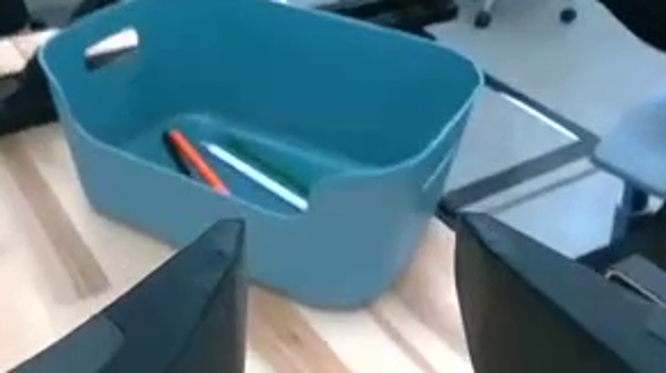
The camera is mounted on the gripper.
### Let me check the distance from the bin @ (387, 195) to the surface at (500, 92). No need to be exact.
A straight line from the bin @ (387, 195) to the surface at (500, 92) would be 2.34 meters long.

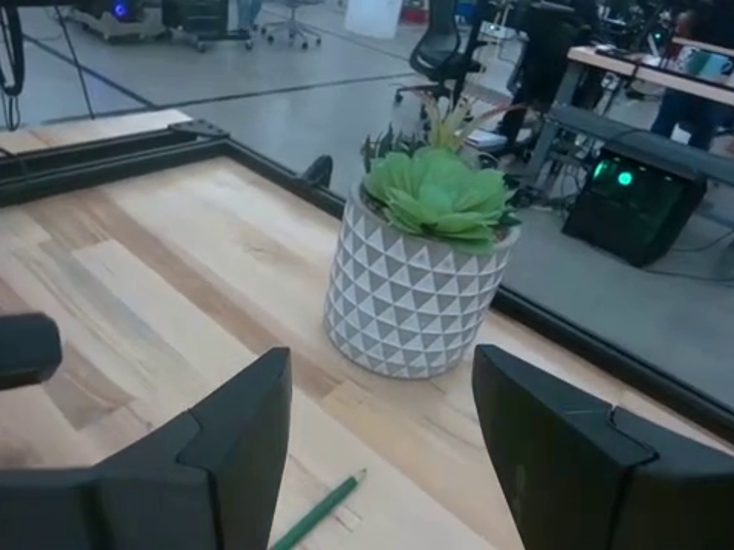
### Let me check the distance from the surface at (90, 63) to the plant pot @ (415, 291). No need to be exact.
A straight line from the surface at (90, 63) to the plant pot @ (415, 291) would be 4.17 meters long.

